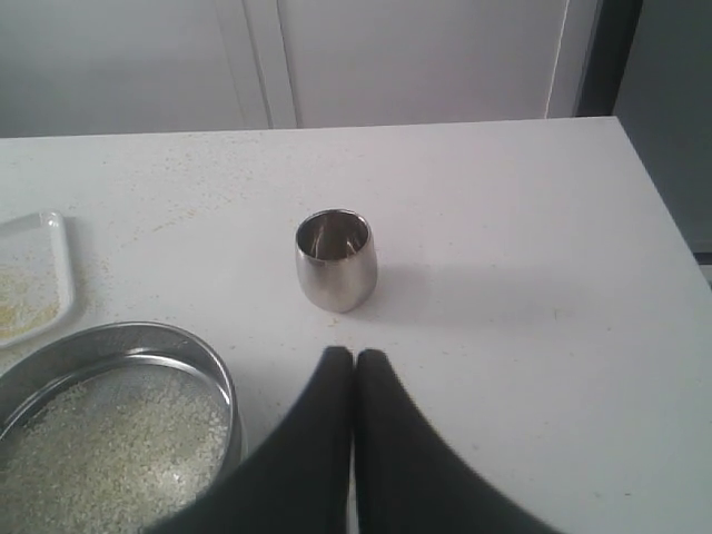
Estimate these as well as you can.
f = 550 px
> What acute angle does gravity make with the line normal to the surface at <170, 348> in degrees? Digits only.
83
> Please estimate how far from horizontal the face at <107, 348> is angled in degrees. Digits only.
84
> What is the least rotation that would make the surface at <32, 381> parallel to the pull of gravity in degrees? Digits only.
1
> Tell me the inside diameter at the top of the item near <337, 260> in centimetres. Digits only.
6.1
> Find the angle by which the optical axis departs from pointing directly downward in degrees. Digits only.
44
